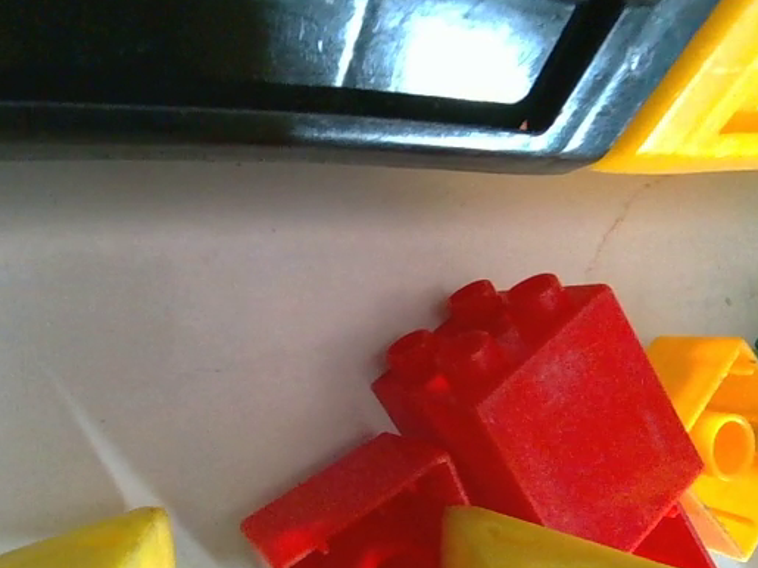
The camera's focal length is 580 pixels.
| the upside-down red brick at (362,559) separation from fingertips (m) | 0.012 |
